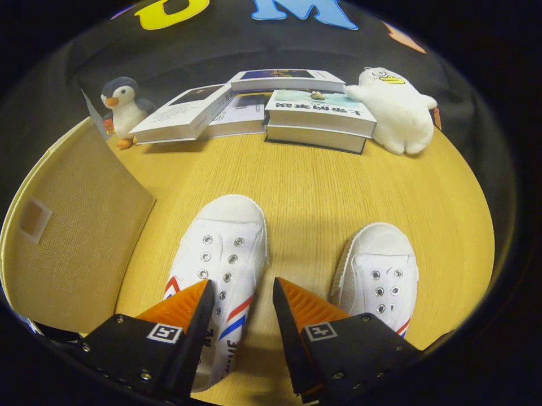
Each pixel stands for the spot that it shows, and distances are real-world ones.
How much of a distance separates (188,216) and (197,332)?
181 mm

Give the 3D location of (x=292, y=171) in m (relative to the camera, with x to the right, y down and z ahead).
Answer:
(0.031, -0.051, 0.258)

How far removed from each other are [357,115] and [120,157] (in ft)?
1.78

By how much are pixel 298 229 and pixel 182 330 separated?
166 mm

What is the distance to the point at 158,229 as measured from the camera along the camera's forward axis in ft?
0.71

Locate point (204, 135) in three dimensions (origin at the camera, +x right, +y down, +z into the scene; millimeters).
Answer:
(-125, -156, 325)

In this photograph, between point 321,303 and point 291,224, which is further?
point 291,224

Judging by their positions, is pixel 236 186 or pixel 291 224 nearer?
pixel 291 224

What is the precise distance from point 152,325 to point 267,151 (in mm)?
290

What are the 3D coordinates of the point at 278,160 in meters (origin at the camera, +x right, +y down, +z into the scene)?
(0.013, -0.073, 0.273)

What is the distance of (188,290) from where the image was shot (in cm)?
10.9

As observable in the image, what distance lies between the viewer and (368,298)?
4.29 inches

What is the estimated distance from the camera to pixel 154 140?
28.4cm

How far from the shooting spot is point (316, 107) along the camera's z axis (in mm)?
242

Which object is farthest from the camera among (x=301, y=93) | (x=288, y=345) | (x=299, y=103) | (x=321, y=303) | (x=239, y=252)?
(x=301, y=93)

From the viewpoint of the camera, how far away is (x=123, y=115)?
298mm

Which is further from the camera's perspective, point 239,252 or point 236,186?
point 236,186

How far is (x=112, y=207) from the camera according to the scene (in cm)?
15.8

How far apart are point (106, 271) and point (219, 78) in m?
0.73

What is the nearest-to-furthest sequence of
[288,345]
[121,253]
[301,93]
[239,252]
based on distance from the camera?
[288,345] → [239,252] → [121,253] → [301,93]

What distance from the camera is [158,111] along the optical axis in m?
0.33

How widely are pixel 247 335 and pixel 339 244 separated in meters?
0.15

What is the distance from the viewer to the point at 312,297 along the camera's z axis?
0.11 meters
